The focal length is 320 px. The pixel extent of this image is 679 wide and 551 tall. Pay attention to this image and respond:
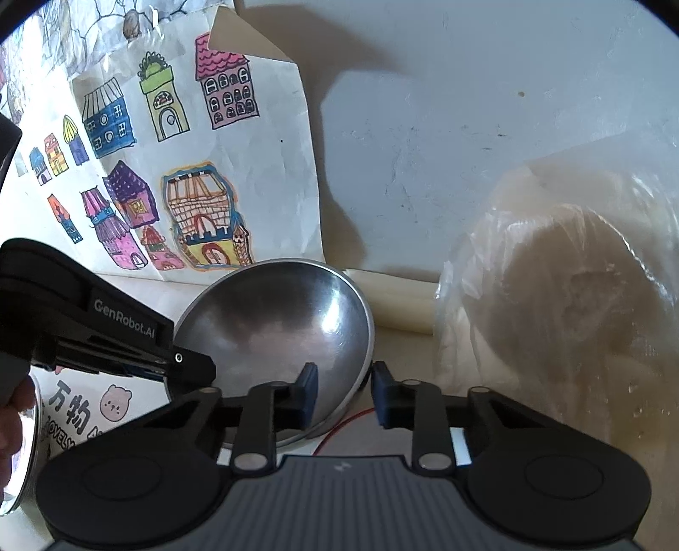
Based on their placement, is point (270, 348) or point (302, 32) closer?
point (302, 32)

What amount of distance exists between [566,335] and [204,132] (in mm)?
212

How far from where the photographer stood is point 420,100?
130 mm

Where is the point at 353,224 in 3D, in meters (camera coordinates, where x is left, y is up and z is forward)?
(-0.006, 0.045, 0.198)

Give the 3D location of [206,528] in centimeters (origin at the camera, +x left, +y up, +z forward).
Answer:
(2.2, -3.7, 3.6)

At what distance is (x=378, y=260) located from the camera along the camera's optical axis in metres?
0.21

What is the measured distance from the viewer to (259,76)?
133 mm

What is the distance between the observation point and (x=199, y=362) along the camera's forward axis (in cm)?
14.9

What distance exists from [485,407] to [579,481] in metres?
0.04

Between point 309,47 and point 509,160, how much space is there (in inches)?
4.68

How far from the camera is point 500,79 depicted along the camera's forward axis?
11.0 centimetres

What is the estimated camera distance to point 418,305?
199 mm

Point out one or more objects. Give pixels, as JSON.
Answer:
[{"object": "red wire", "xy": [329, 435]}]

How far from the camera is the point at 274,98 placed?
0.14 meters

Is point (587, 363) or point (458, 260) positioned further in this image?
point (458, 260)

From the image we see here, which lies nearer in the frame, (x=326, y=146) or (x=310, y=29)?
(x=310, y=29)

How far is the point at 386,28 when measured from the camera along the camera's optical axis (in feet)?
0.34

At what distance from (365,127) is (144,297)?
0.870 ft
